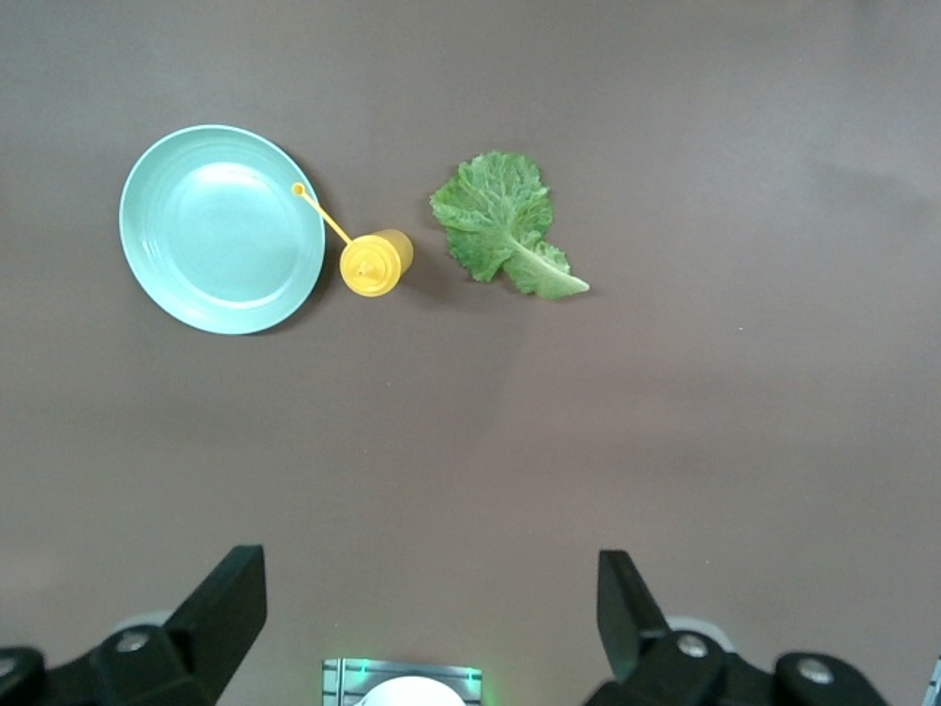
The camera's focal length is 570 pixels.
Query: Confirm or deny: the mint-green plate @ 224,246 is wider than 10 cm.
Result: Yes.
